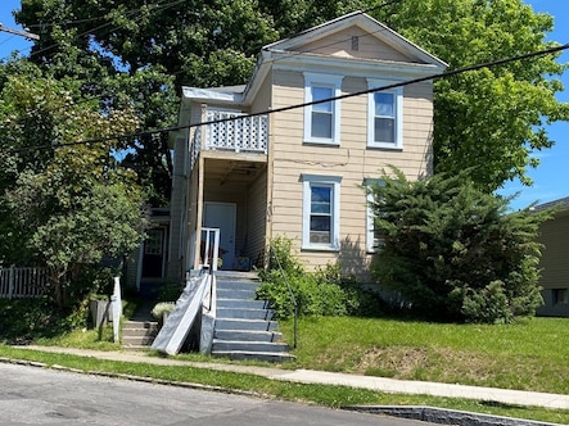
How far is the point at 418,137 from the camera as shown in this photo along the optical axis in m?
19.3

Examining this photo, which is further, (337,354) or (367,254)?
(367,254)

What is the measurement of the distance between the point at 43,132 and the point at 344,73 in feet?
29.0

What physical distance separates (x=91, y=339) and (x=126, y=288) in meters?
4.28

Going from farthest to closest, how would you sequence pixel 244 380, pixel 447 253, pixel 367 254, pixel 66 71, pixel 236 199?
pixel 66 71 → pixel 236 199 → pixel 367 254 → pixel 447 253 → pixel 244 380

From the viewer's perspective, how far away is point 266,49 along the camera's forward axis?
18386 mm

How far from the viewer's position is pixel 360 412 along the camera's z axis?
29.2 ft

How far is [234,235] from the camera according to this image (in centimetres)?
2181

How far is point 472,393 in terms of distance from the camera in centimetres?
984

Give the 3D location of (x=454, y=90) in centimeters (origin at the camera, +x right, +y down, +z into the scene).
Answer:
(640, -463, 2433)

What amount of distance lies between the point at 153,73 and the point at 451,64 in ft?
42.0

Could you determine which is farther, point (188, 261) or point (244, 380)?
point (188, 261)

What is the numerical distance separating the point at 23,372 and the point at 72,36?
843 inches

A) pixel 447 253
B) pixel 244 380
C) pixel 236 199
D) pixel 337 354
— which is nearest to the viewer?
pixel 244 380

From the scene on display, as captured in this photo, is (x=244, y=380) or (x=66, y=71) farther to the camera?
(x=66, y=71)

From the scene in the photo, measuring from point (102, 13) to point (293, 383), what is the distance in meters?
24.4

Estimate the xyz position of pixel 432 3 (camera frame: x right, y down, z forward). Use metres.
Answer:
(5.78, -8.22, 25.14)

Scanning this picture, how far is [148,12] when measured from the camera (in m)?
29.2

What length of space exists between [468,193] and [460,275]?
6.70 feet

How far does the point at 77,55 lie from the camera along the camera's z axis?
2925cm

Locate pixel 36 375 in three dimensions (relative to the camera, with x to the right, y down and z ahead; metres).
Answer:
(-4.56, 2.99, 11.83)

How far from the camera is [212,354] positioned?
13.6 meters

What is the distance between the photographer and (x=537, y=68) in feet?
84.5
